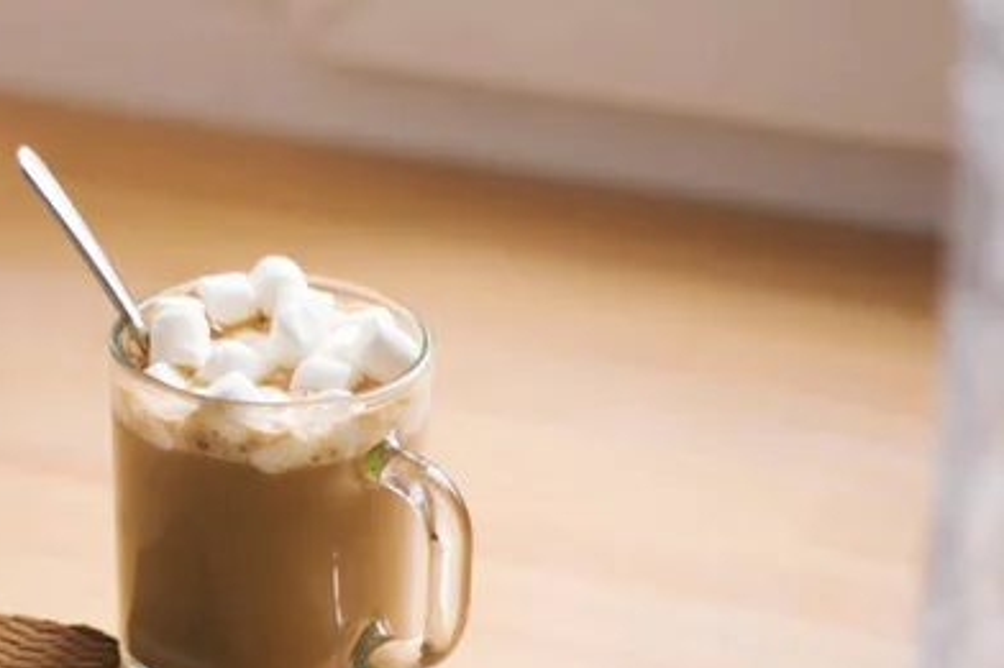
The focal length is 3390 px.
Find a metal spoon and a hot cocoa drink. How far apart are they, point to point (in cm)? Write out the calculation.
Metal spoon: pixel (80, 239), depth ≈ 82.2 cm
Hot cocoa drink: pixel (267, 495), depth ≈ 78.6 cm
Offset across the image ≈ 7.7 cm
Depth offset = 82.2 - 78.6 = 3.6 cm
Straight-line distance = √(offset across the image² + depth offset²) = √(7.7² + 3.6²) = 8.5 cm
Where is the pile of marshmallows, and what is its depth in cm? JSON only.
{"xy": [285, 344], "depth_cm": 80.0}
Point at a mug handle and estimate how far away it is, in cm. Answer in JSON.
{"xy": [441, 564], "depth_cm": 80.9}
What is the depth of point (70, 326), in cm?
104.2
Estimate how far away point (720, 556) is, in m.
0.90
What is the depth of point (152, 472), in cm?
80.0
